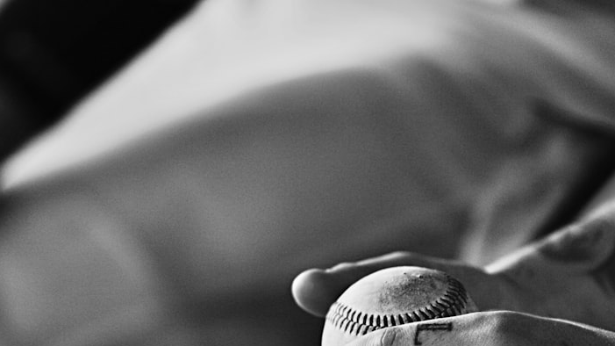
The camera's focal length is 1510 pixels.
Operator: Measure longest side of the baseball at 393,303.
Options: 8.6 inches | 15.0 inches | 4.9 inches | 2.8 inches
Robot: 2.8 inches
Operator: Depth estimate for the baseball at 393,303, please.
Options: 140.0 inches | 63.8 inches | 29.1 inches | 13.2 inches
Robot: 29.1 inches
